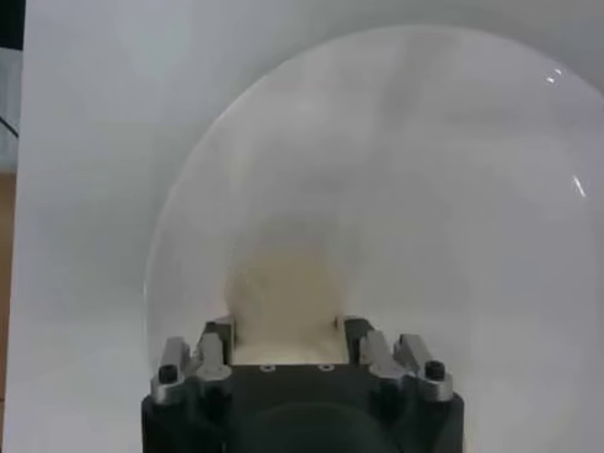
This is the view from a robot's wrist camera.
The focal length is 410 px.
| the spot at pixel (47, 145) distance from lens | 0.22 metres. |
| real distance the spot at pixel (418, 31) to the spot at pixel (47, 145) | 0.22 metres. |
| the spot at pixel (95, 198) z distance from camera | 0.23 metres. |
| lens-to-spot at pixel (55, 251) distance | 0.23 metres. |
| the spot at pixel (418, 31) z distance from camera | 0.22 metres. |
